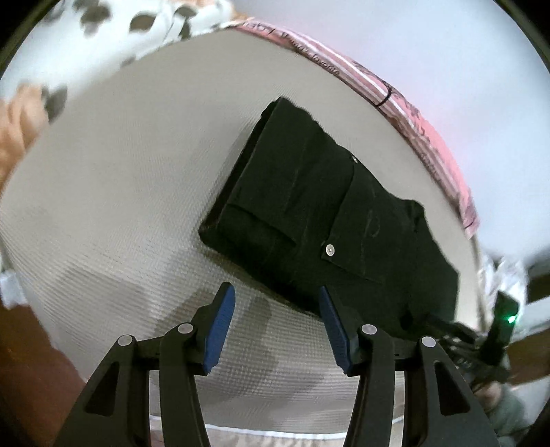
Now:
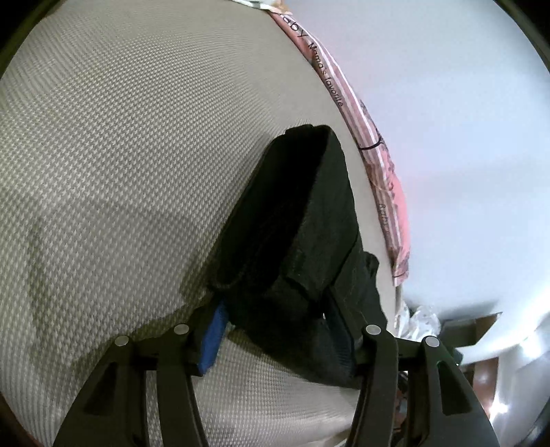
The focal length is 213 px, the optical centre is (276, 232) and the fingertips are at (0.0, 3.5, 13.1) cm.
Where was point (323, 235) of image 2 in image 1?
[274, 171]
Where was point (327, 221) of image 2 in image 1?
[281, 158]
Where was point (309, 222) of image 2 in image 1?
[253, 163]
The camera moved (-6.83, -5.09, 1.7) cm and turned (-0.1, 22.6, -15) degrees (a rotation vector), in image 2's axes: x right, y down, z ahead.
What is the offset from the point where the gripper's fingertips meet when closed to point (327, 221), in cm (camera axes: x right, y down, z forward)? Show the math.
Same point in image 1: (281, 158)
Lens distortion: small
Without the rotation = (281, 158) rotated by (0.1, -22.6, 15) degrees = (215, 146)
Shift in x = 215 − 327 = -112 px
Pixels from centre = 215 − 276 = -61 px
Depth = (focal length × move right − pixels from centre × move ahead) ÷ shift = (213 × (-6.83) − (-61) × 1.7) ÷ (-112) = (-1454.79 − (-103.7)) ÷ (-112) = -1351.09 ÷ (-112) = 12.1 cm
Right of the camera = (x − centre x) × depth ÷ focal length = (327 − 276) × 12.1 ÷ 213 = 2.9 cm
Down from the camera = (y − centre y) × depth ÷ focal length = (221 − 232) × 12.1 ÷ 213 = -0.6 cm
From the fingertips = (right, down, depth) − fingertips = (2.9, -0.6, 12.1) − (0.0, 3.5, 13.1) = (2.9, -4.1, -1.0) cm
Would closing now pinch that exact spot? no
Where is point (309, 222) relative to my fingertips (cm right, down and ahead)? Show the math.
Same point in image 1: (253, 163)
Lens distortion: small
Without the rotation = (253, 163) rotated by (0.1, -22.6, 15) degrees = (183, 139)
Shift in x = 183 − 309 = -126 px
Pixels from centre = 183 − 276 = -93 px
Depth = (focal length × move right − pixels from centre × move ahead) ÷ shift = (213 × (-6.83) − (-93) × 1.7) ÷ (-126) = (-1454.79 − (-158.1)) ÷ (-126) = -1296.69 ÷ (-126) = 10.3 cm
Right of the camera = (x − centre x) × depth ÷ focal length = (309 − 276) × 10.3 ÷ 213 = 1.6 cm
Down from the camera = (y − centre y) × depth ÷ focal length = (222 − 232) × 10.3 ÷ 213 = -0.5 cm
From the fingertips = (right, down, depth) − fingertips = (1.6, -0.5, 10.3) − (0.0, 3.5, 13.1) = (1.6, -4.0, -2.8) cm
Would closing now pinch that exact spot? no
